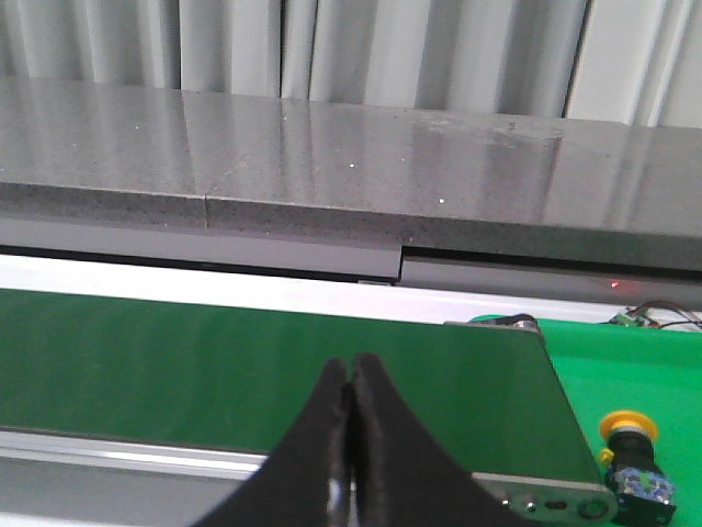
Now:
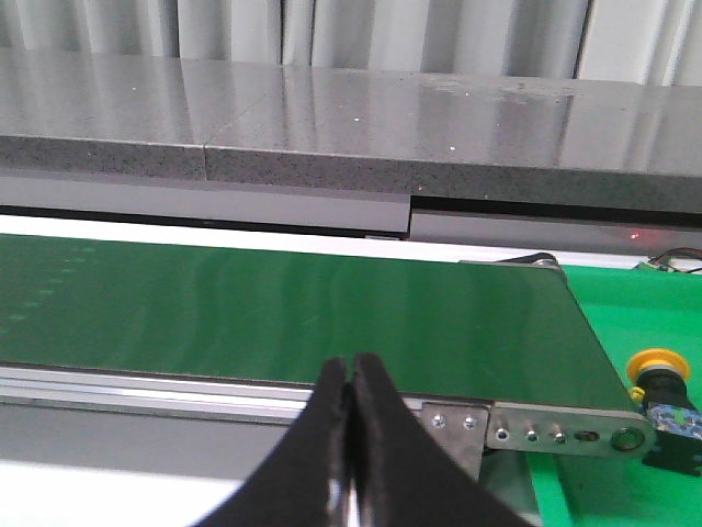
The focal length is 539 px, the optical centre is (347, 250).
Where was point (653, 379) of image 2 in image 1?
[621, 440]
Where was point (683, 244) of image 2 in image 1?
[660, 296]
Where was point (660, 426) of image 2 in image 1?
[626, 489]
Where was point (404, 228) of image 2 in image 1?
[395, 274]
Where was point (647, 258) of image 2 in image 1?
[625, 309]
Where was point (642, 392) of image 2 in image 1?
[611, 454]
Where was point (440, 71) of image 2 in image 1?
[433, 108]
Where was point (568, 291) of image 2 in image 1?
[545, 354]
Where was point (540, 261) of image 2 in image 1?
[520, 323]
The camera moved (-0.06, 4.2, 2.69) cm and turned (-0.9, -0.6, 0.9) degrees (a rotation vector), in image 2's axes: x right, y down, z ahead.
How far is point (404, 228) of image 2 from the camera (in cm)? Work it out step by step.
Match in image 1: (395, 274)
Lens distortion: small
Corrected for the turn = (395, 274) rotated by (0.9, 0.6, -0.9) degrees = (401, 265)
Parallax in y = 265 - 228 = 37 px
Pixels from centre = 265 - 250 = 15 px
Depth = (focal length × move down - pixels from centre × move ahead) / parallax = (539 × 4.2 - 15 × 2.69) / 37 = (2263.8 - 40.35) / 37 = 2223.45 / 37 = 60.1 cm
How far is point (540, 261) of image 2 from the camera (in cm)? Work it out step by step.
Match in image 1: (520, 323)
Lens distortion: small
Corrected for the turn = (520, 323) rotated by (0.9, 0.6, -0.9) degrees = (527, 312)
Parallax in y = 312 - 261 = 51 px
Pixels from centre = 312 - 250 = 62 px
Depth = (focal length × move down - pixels from centre × move ahead) / parallax = (539 × 4.2 - 62 × 2.69) / 51 = (2263.8 - 166.78) / 51 = 2097.02 / 51 = 41.1 cm
